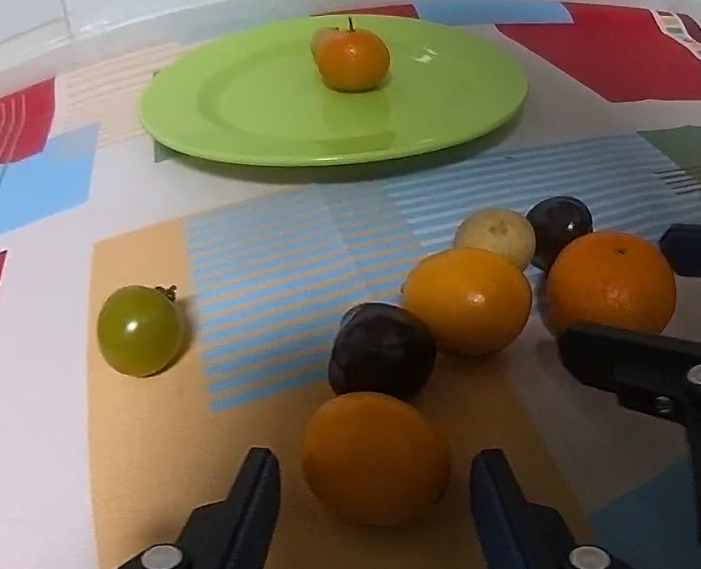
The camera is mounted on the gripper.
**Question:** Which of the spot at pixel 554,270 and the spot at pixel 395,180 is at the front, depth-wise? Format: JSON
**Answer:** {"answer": "spot at pixel 554,270"}

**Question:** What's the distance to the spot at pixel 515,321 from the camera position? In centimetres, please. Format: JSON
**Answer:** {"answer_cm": 14.3}

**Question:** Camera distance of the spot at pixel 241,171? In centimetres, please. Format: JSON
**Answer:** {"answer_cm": 23.8}

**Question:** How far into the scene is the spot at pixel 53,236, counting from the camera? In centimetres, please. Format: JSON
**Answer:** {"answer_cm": 21.4}

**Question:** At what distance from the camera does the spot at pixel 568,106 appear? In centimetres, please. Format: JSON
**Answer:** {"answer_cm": 28.5}

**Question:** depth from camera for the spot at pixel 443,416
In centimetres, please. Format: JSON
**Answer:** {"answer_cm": 14.2}

